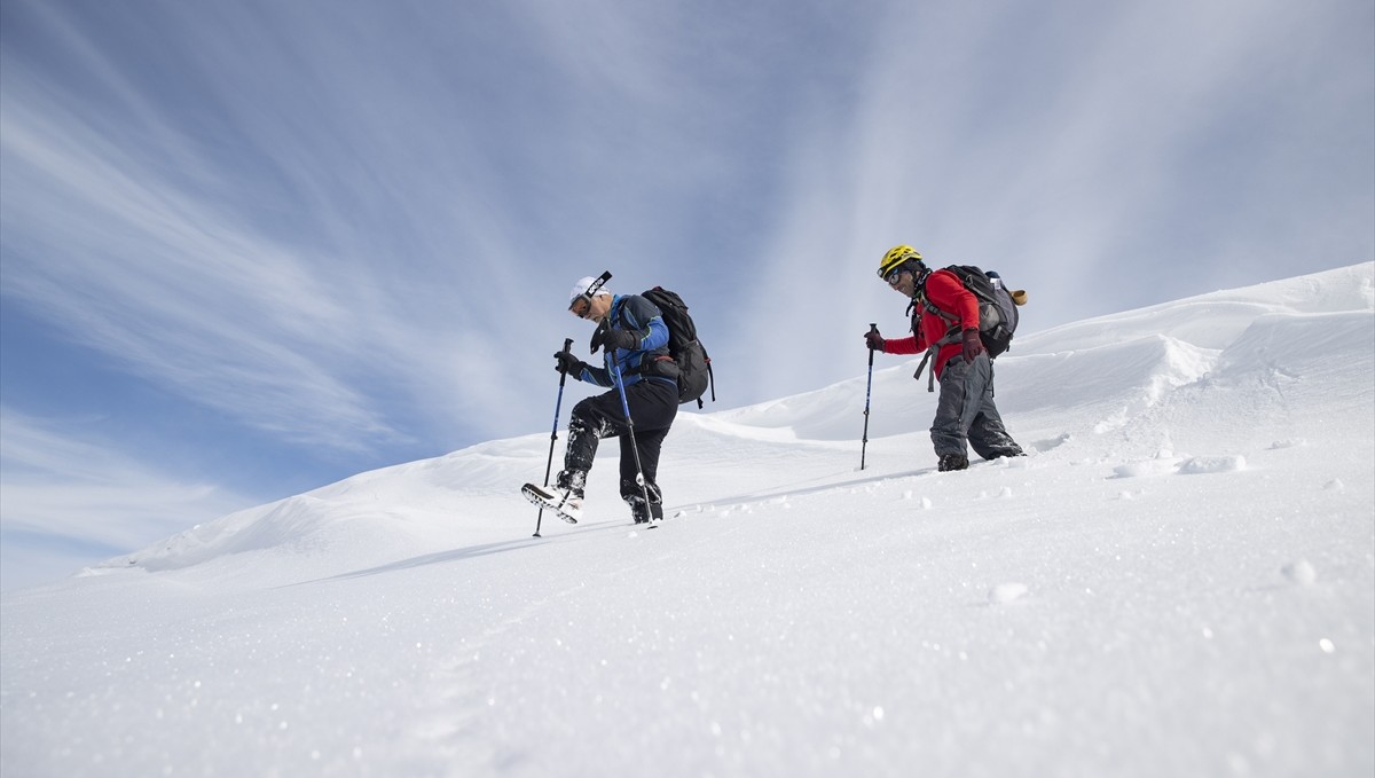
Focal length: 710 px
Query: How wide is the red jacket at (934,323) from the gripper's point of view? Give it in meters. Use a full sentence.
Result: The true width of the red jacket at (934,323) is 0.54 m.
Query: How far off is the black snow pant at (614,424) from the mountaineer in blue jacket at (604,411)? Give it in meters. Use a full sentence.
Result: The distance separating the mountaineer in blue jacket at (604,411) and the black snow pant at (614,424) is roughly 0.11 m.
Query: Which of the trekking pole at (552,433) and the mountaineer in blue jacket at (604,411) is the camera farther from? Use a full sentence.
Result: Comparing the trekking pole at (552,433) with the mountaineer in blue jacket at (604,411), the object at greater depth is the trekking pole.
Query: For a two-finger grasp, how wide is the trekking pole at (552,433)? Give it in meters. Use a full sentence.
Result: The real-world width of the trekking pole at (552,433) is close to 0.04 m.
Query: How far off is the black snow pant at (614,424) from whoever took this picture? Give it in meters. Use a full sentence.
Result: From the viewpoint of this photo, the black snow pant at (614,424) is 4.17 m away.
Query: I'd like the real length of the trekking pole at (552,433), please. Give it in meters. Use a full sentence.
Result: The estimated length of the trekking pole at (552,433) is 1.41 m.
